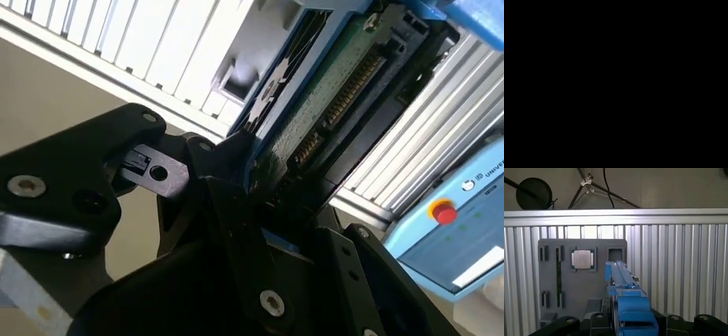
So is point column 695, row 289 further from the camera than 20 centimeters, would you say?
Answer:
Yes
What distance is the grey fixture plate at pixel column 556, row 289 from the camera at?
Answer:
41.4 centimeters
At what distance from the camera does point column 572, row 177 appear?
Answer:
119.7 centimeters
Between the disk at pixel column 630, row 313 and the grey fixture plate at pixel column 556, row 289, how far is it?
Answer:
35.3 centimeters
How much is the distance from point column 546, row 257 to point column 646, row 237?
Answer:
23.8 centimeters
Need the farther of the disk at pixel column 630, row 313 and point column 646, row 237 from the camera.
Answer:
Point column 646, row 237
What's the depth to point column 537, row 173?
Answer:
118.7 centimeters
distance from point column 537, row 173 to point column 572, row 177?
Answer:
24.6 centimeters
